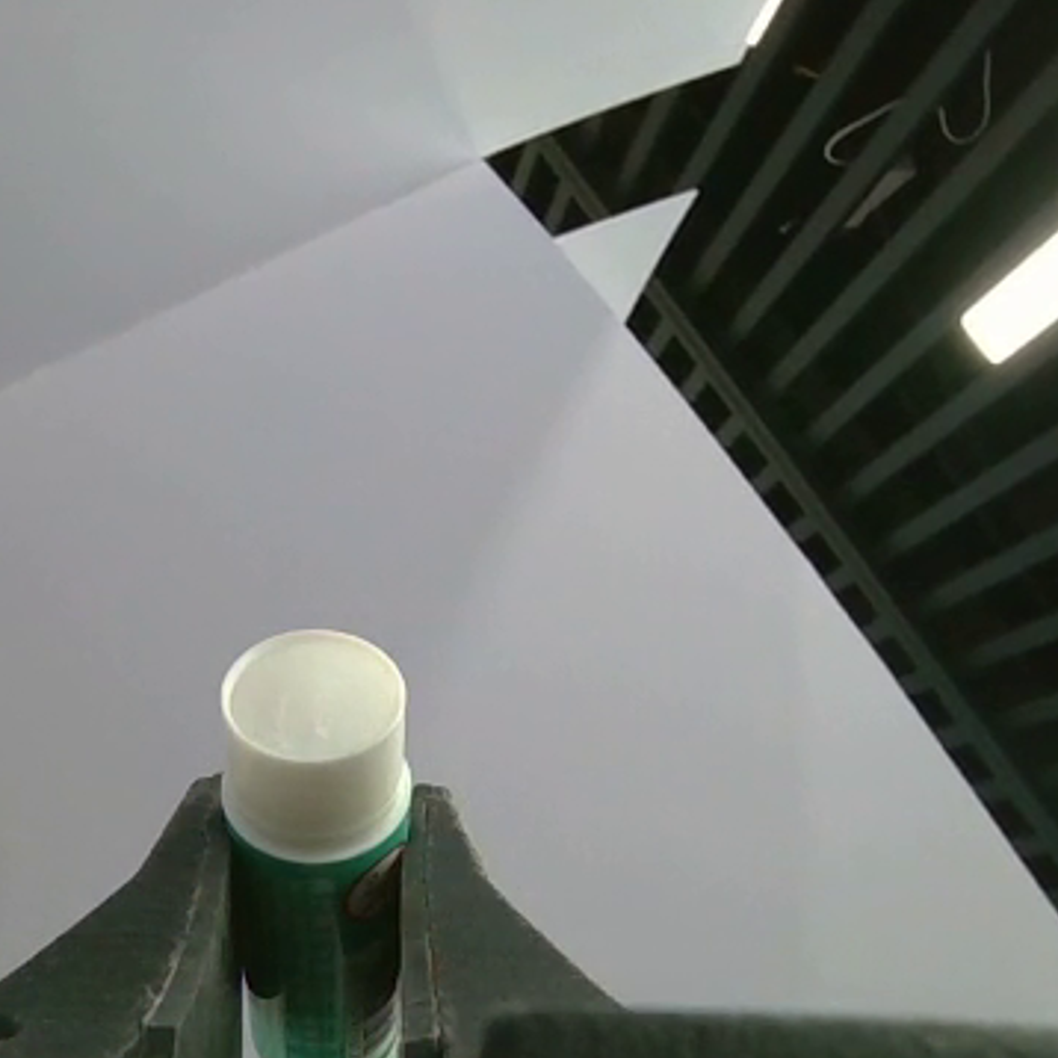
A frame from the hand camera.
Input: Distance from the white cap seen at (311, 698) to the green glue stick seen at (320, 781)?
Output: 0.008 m
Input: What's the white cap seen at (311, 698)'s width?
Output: 0.017 m
